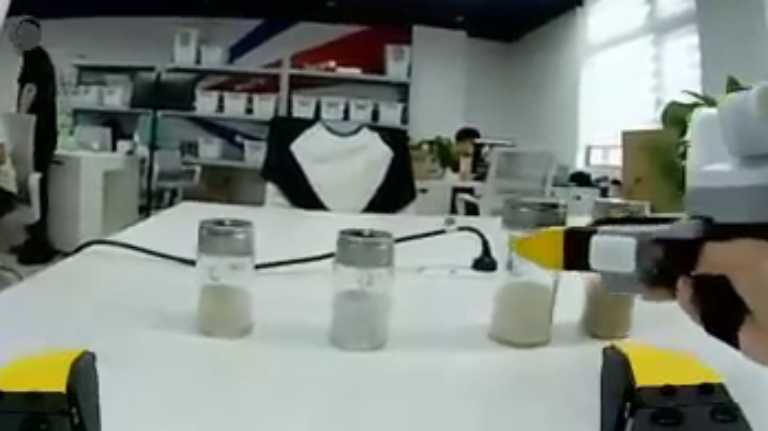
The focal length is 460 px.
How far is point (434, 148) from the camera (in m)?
3.34
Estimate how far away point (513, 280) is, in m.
0.34
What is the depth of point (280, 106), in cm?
499.6
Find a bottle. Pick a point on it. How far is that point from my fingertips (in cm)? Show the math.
Where the fingertips would meet: pixel (346, 329), depth ≈ 12.4 cm
Bottle: pixel (361, 319), depth ≈ 32.7 cm
Ahead = object depth - fingertip depth = 32.7 - 12.4 = 20.3 cm
Right of the fingertips ≈ 0.8 cm
Down from the fingertips ≈ 7.4 cm
Distance = √(ahead² + right² + down²) = √(20.3² + 0.8² + 7.4²) = 21.6 cm
